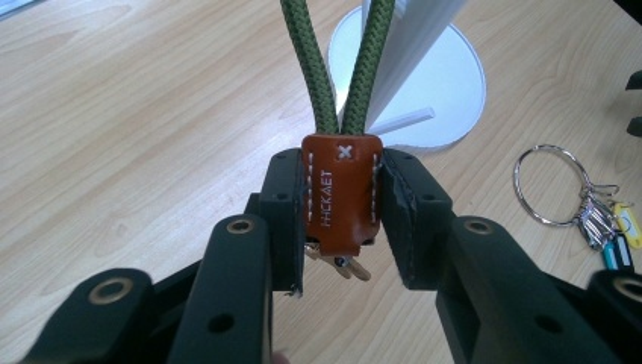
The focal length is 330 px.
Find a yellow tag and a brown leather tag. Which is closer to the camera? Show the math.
Yellow tag: pixel (627, 223), depth ≈ 34.1 cm
Brown leather tag: pixel (341, 156), depth ≈ 9.6 cm
Compare the depths: 9.6 < 34.1
Answer: brown leather tag
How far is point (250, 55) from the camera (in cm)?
30.8
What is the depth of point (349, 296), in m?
0.27
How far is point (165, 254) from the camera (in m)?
0.25
